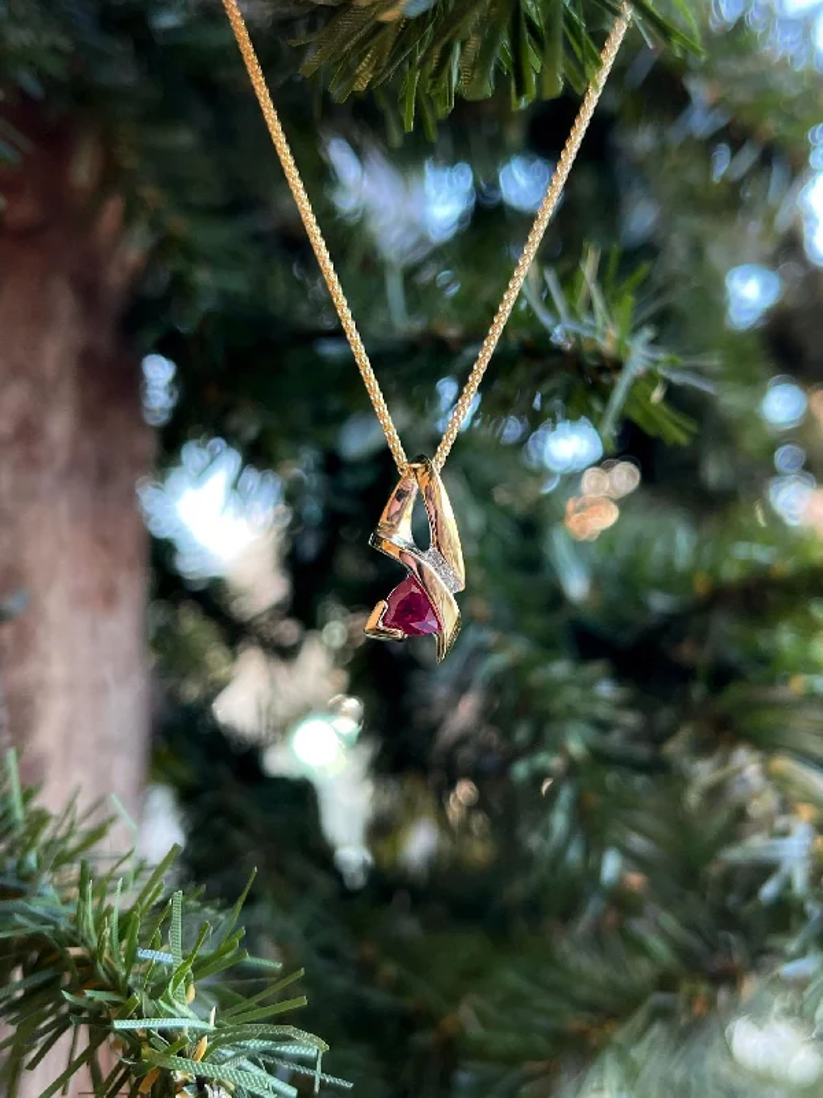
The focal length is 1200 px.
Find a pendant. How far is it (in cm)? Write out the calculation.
Position in the image: (421, 564)
Opposite edges: (419, 457), (438, 660)
Size in pixels = √((438 - 419)² + (660 - 457)²) = 204 px
Real size ≈ 2.1 cm
Distance from the camera = focal length × real size / size in pixels = 1200 × 2.1 / 204 = 12.4 cm
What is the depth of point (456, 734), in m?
0.167
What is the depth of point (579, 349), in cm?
12.8
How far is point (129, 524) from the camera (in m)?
0.168
